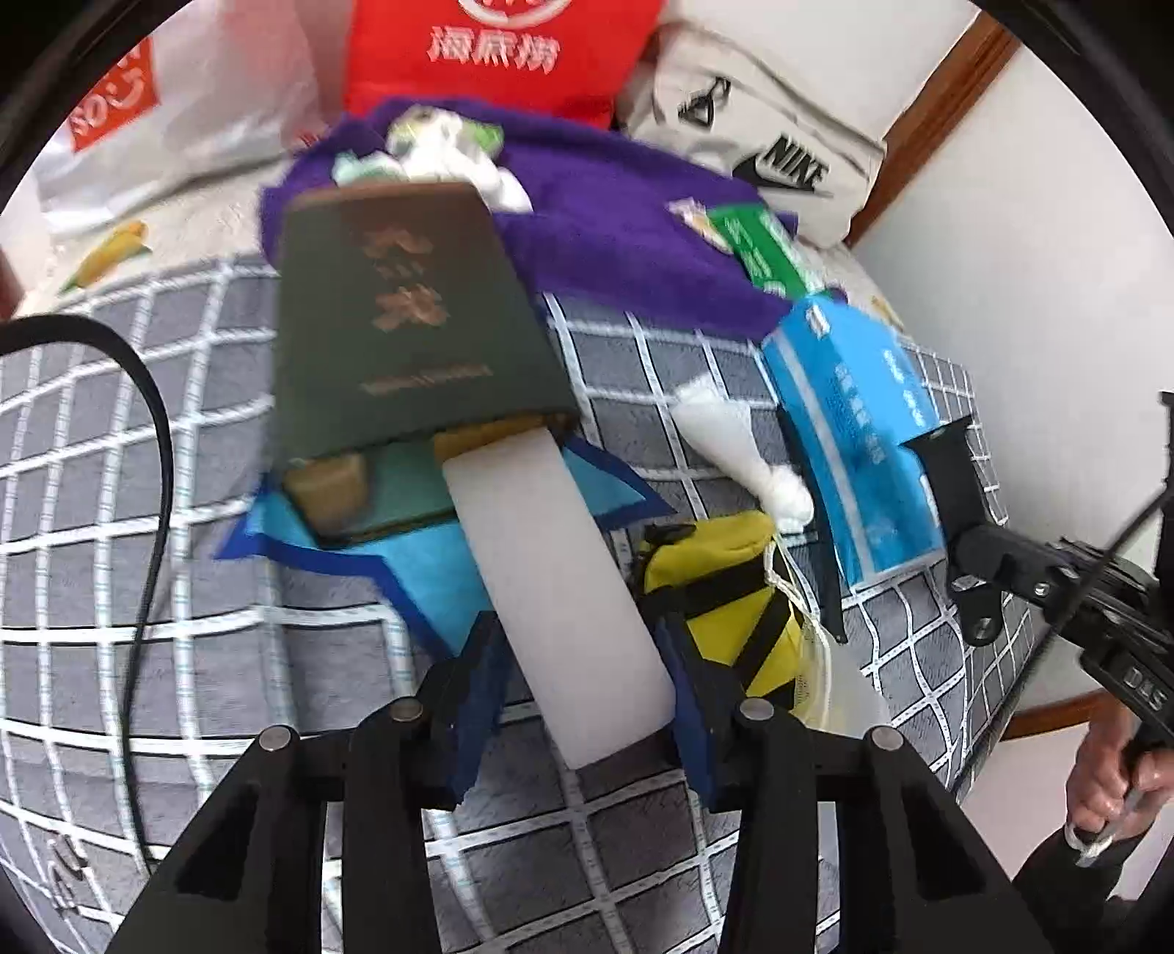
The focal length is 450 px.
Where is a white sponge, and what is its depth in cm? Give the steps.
Position in the image: (558, 588)
Opposite edges: (501, 620), (618, 570)
Size in the image = sqrt((618 - 501)**2 + (620 - 570)**2) = 127 px
True size ~ 3.0 cm
Depth = focal length * true size / size in the image = 450 * 3.0 / 127 = 10.6 cm
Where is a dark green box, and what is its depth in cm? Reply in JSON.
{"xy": [411, 323], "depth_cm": 10.3}
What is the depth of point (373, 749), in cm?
6.4
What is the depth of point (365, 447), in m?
0.09
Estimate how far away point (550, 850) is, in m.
0.12
